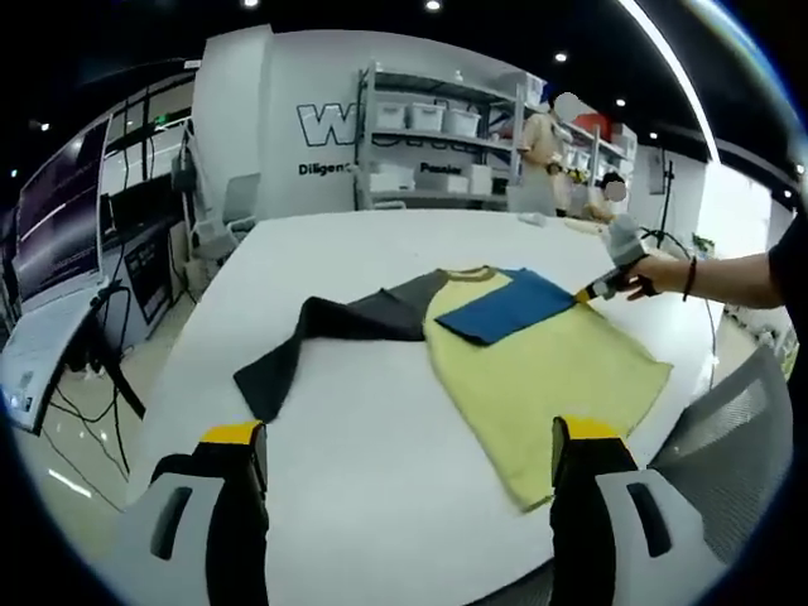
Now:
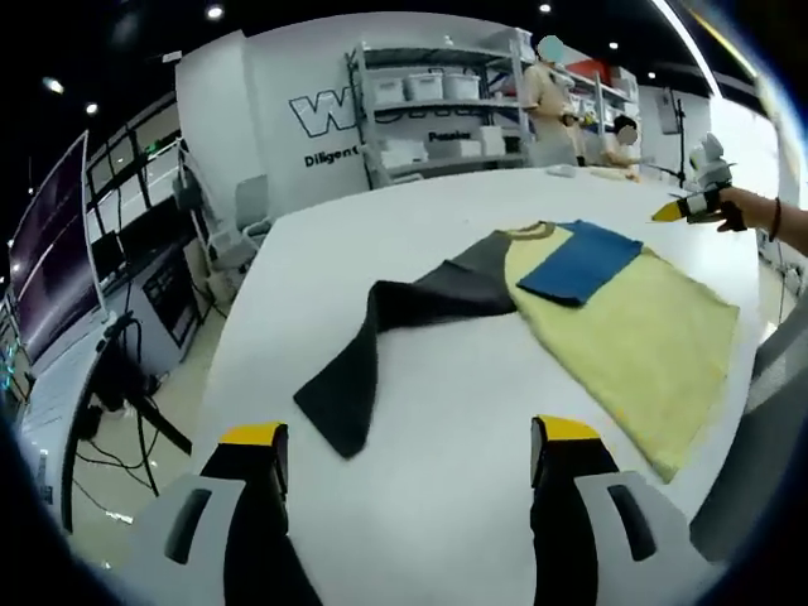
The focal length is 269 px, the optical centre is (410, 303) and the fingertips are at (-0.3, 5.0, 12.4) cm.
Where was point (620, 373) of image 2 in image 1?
[502, 408]
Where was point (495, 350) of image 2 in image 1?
[394, 369]
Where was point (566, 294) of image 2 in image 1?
[474, 333]
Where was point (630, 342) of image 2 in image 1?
[525, 384]
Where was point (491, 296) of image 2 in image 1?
[407, 325]
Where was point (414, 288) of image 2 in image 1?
[343, 308]
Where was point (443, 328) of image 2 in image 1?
[358, 345]
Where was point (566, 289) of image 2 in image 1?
[478, 329]
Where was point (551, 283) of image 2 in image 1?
[468, 322]
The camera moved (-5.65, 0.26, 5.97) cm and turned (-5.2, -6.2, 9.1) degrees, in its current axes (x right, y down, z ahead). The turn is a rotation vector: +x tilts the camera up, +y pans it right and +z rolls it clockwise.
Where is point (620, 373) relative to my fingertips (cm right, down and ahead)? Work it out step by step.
Match in image 1: (502, 408)
Lens distortion: too large to triangulate
Depth ≈ 18.2 cm
Right of the camera ≈ 19.1 cm
Down from the camera ≈ 6.4 cm
From the fingertips = (right, down, depth) − fingertips = (19.1, 6.4, 18.2) − (-0.3, 5.0, 12.4) = (19.4, 1.4, 5.8) cm
Between the fingers? no
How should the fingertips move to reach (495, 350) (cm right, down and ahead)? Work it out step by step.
Match in image 1: (394, 369)
Lens distortion: too large to triangulate
Depth ≈ 24.2 cm
Right of the camera ≈ 8.1 cm
Down from the camera ≈ 4.5 cm
From the fingertips = (right, down, depth) − fingertips = (8.1, 4.5, 24.2) − (-0.3, 5.0, 12.4) = (8.4, -0.5, 11.8) cm
Between the fingers? no
